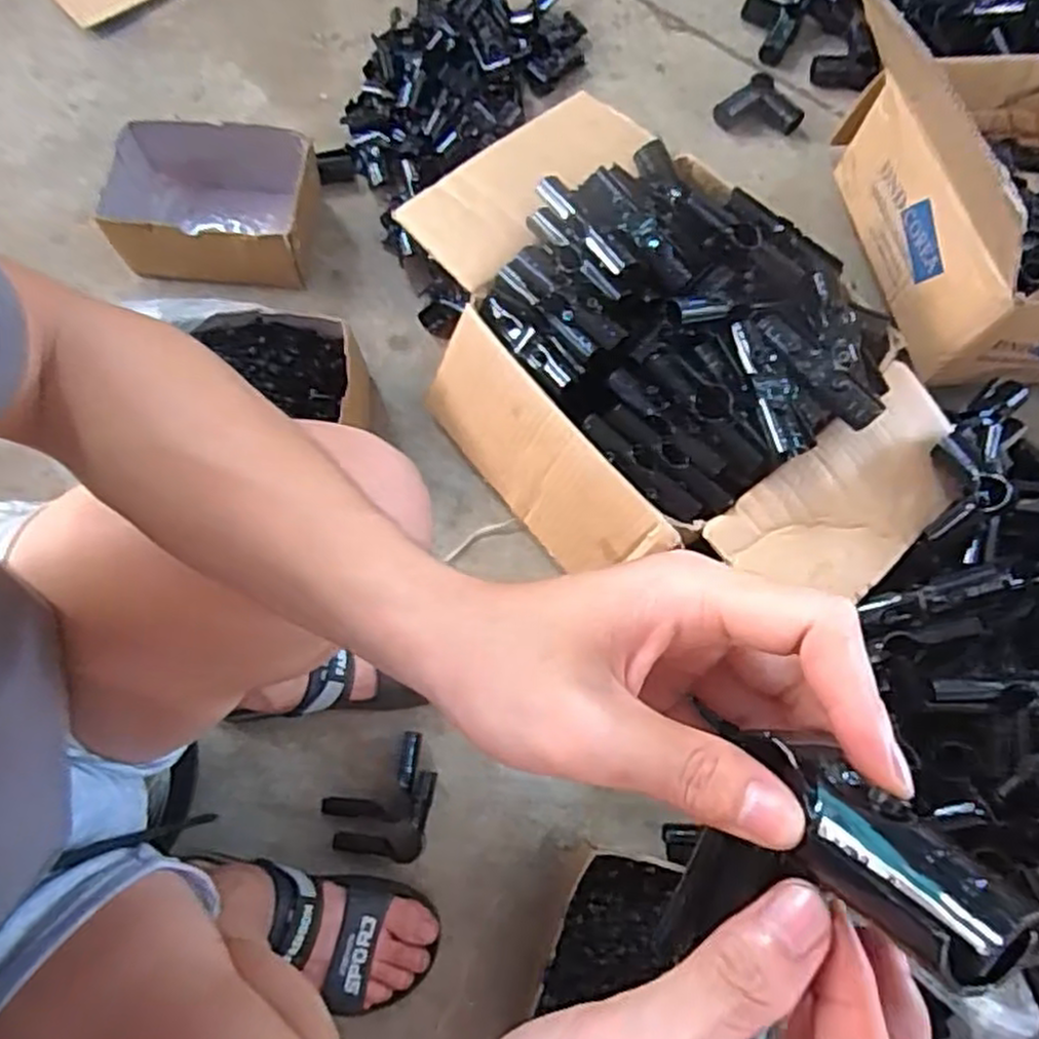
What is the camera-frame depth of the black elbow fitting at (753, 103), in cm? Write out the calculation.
Edge pixels: (713, 111), (803, 111)
True span across the view ≈ 11.4 cm
Span in the image = 803 − 713 = 90 px
Focal length ≈ 770 px
Distance from the camera = focal length × true span ÷ span in the image = 770 × 11.4 ÷ 90 = 97.5 cm
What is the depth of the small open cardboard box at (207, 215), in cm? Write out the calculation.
Edge pixels: (96, 205), (316, 205)
True span across the view ≈ 24.6 cm
Span in the image = 316 − 96 = 220 px
Distance from the camera = focal length × true span ÷ span in the image = 770 × 24.6 ÷ 220 = 86.1 cm
